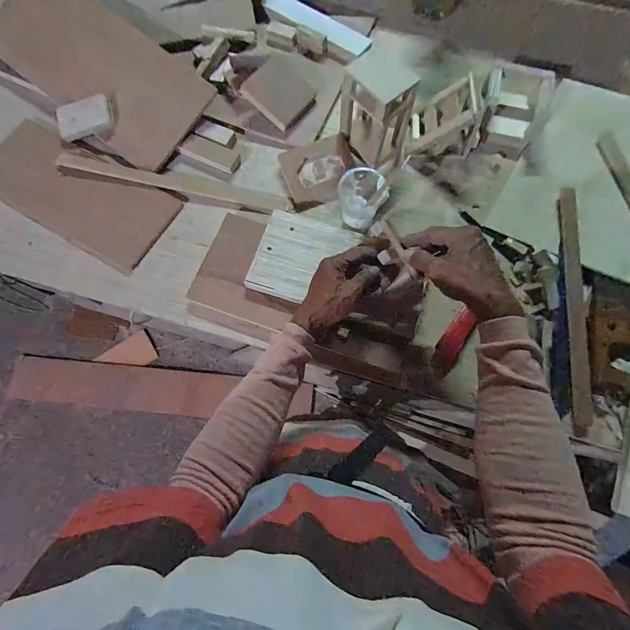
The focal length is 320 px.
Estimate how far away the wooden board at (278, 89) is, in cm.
57.9
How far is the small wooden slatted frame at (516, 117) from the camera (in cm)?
57.0
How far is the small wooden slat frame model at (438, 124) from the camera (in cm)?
54.3
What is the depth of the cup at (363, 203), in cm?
50.7
